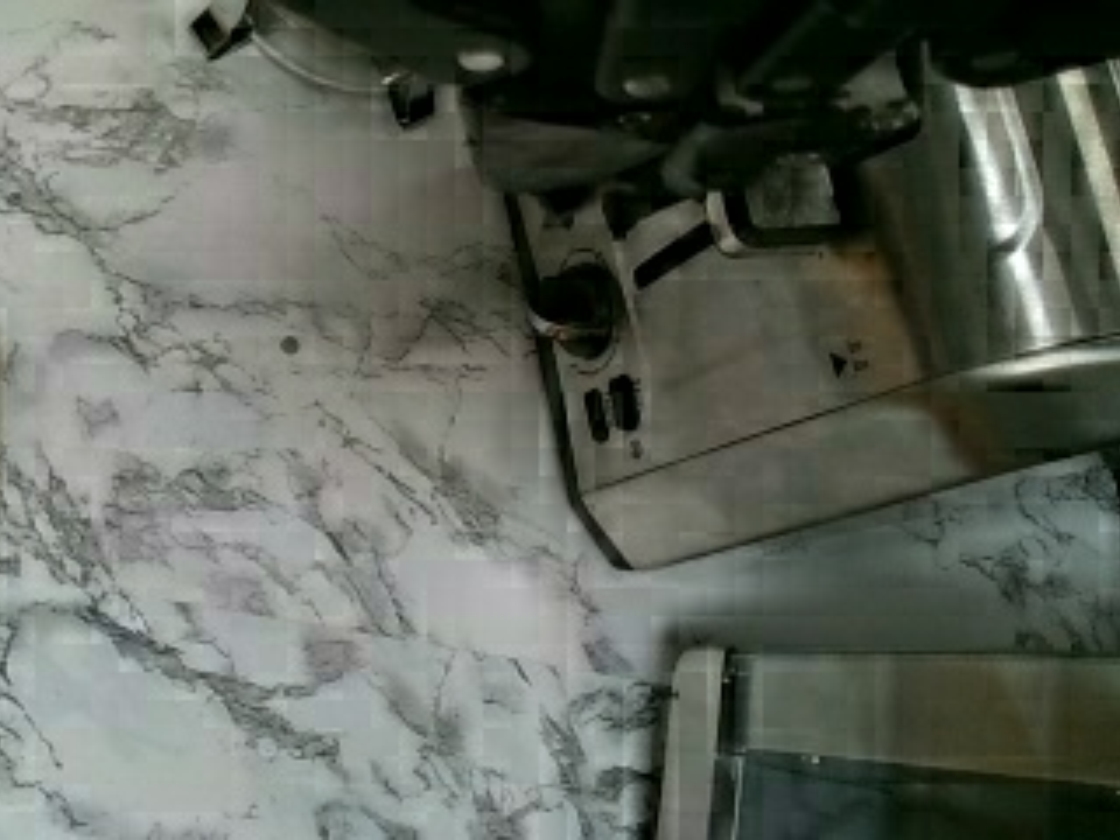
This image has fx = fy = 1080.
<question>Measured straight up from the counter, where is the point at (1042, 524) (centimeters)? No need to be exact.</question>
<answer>0 centimeters.</answer>
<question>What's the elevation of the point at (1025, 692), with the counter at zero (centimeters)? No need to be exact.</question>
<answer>13 centimeters.</answer>
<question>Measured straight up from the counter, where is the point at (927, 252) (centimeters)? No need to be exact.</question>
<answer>16 centimeters.</answer>
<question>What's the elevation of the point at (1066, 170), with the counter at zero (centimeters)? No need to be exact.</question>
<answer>18 centimeters.</answer>
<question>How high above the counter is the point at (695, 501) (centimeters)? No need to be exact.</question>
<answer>8 centimeters.</answer>
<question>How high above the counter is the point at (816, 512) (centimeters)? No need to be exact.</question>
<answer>11 centimeters.</answer>
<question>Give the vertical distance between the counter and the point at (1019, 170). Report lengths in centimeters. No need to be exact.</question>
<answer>18 centimeters.</answer>
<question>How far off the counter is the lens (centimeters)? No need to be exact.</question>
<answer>33 centimeters.</answer>
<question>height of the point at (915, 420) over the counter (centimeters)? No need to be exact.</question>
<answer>15 centimeters.</answer>
